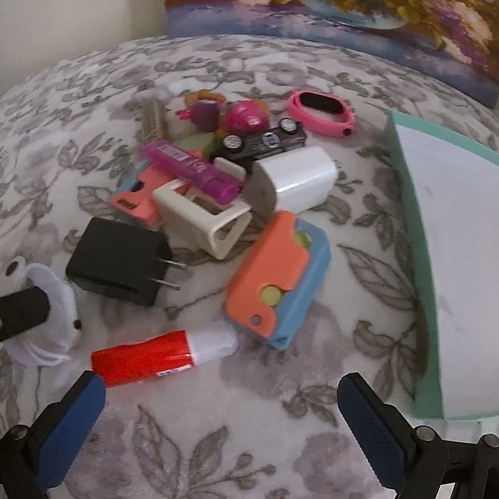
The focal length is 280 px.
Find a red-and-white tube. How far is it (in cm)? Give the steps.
Location: (160, 355)
Edge pixels: (160, 335), (170, 373)
Size in the image = √((170 - 160)² + (373 - 335)²) = 39 px
Physical size ≈ 1.9 cm
Distance = focal length · physical size / size in the image = 280 · 1.9 / 39 = 13.6 cm
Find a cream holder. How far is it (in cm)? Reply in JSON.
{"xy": [205, 221], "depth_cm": 14.2}
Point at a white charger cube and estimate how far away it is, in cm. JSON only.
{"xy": [296, 181], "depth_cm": 13.6}
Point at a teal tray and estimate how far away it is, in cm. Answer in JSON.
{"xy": [425, 274], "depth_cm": 12.3}
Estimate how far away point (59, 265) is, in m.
0.182
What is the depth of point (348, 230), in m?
0.163
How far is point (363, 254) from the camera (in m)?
0.156
